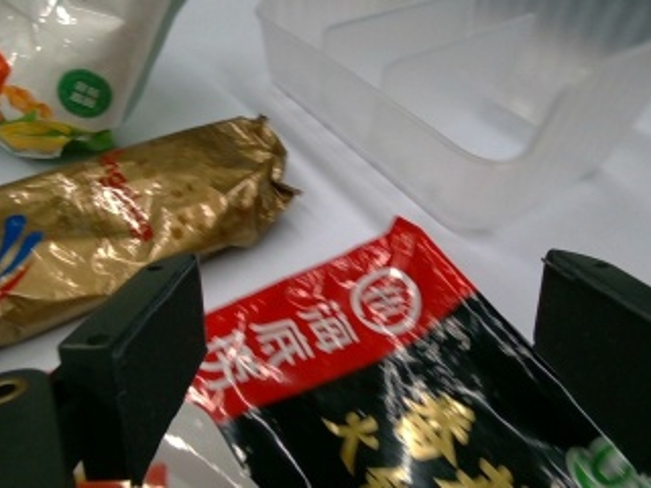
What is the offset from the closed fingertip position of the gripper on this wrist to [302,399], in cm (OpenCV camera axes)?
(-1.8, 4.4, 3.1)

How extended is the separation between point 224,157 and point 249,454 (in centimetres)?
14.3

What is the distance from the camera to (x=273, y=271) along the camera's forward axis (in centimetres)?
21.5

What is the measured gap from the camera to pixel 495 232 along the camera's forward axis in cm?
23.3

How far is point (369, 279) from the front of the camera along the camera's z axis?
179mm

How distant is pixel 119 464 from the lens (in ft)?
0.211

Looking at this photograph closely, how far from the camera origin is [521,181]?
0.666 feet

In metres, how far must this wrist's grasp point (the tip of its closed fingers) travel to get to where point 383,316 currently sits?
0.064

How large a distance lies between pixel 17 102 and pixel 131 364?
0.227 m

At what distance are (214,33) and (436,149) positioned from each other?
283mm

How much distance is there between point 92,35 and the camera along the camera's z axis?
219mm

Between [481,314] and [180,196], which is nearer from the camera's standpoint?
[481,314]

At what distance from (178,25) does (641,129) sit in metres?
0.390

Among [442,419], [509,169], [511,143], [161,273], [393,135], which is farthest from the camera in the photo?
[511,143]

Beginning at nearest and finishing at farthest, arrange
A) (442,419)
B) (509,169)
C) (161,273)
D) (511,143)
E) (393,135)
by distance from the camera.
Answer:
(161,273) < (442,419) < (509,169) < (393,135) < (511,143)

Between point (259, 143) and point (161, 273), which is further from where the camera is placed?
point (259, 143)

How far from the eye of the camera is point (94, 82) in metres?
0.230

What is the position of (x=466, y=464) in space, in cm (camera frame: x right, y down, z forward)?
(4.4, 6.9, 13.6)

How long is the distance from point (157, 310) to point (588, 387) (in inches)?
3.08

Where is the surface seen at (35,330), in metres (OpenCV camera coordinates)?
(-0.117, 0.035, 0.179)

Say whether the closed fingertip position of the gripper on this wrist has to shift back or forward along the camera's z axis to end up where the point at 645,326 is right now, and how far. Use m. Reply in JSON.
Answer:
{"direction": "back", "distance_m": 0.045}

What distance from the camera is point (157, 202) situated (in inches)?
7.96

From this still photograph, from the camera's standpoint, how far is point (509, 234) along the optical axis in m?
0.232

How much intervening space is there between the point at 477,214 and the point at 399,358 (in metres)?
0.092

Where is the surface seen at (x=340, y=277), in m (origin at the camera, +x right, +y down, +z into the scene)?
(0.006, 0.014, 0.179)

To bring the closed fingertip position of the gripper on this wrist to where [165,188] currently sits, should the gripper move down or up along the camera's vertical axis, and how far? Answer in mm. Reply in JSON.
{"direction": "up", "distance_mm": 33}
